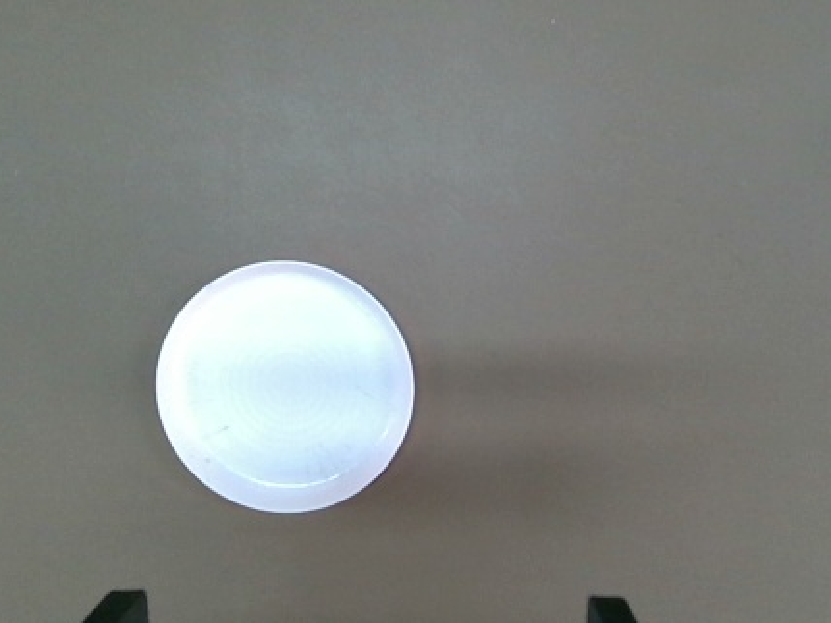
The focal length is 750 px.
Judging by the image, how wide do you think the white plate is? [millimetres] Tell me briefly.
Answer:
The white plate is roughly 186 mm across.
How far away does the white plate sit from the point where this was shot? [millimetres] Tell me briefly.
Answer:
The estimated depth of the white plate from the camera is 551 mm.
